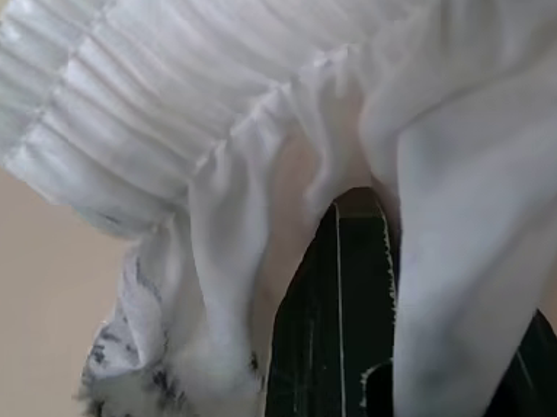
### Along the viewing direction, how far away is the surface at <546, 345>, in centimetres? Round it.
6

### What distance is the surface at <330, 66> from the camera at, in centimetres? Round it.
8

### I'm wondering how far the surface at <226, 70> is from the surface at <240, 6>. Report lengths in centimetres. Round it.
1

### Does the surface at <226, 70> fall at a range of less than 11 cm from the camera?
Yes

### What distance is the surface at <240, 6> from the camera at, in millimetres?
77

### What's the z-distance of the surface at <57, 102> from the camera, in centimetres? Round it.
9

